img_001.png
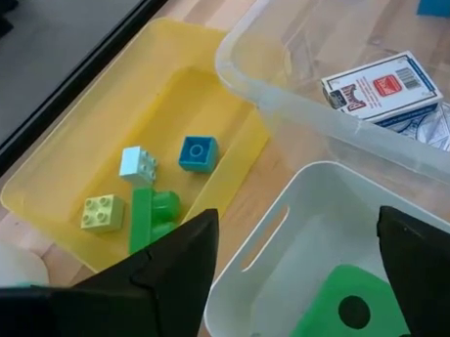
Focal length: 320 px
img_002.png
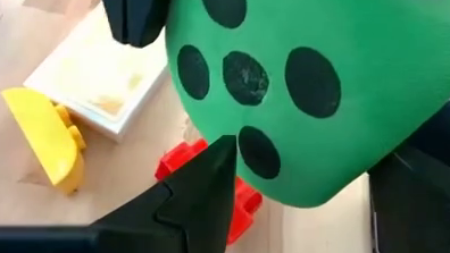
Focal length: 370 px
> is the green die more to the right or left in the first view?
right
